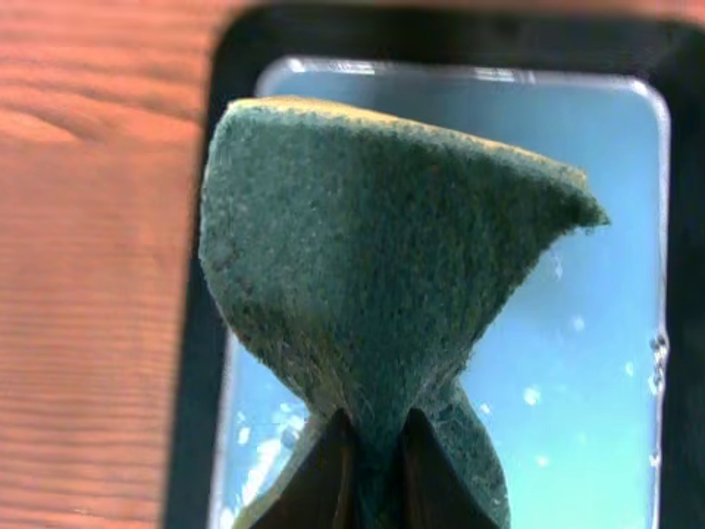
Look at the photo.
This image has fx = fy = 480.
The nearer to the camera, of the point at (184, 244) and the green sponge @ (375, 249), is the green sponge @ (375, 249).
A straight line from the point at (159, 387) to the green sponge @ (375, 249) would be fifteen centimetres long.
Measured point to point, the point at (666, 131) and the point at (622, 481) are fourteen centimetres apart.
From the point at (575, 66) to the point at (184, 244) it is eighteen centimetres.
From the viewpoint of this photo, the point at (622, 481) is eighteen centimetres away.
The picture puts the point at (319, 75) at a depth of twenty centimetres.
In this photo, of the point at (238, 194) and the point at (575, 66), the one closer to the camera is the point at (238, 194).
